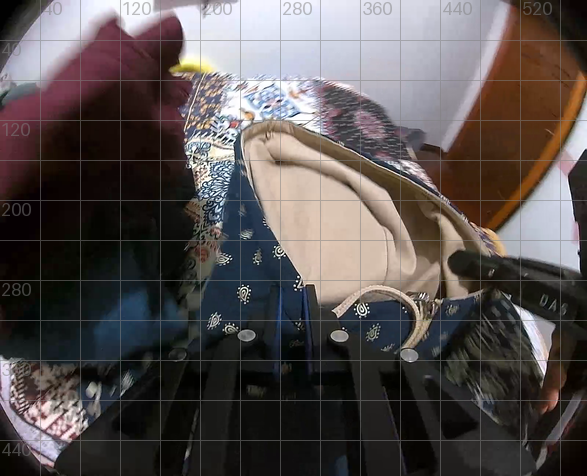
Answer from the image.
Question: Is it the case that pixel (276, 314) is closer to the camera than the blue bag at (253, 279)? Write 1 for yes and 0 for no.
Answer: 1

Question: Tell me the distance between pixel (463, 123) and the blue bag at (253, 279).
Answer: Approximately 2.238 m

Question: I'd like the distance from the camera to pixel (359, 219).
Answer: Approximately 0.175 m

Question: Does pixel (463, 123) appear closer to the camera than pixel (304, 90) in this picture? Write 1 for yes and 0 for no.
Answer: 0

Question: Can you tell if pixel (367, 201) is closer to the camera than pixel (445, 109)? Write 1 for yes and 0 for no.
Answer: 1

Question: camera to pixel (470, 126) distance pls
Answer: Approximately 1.317 m

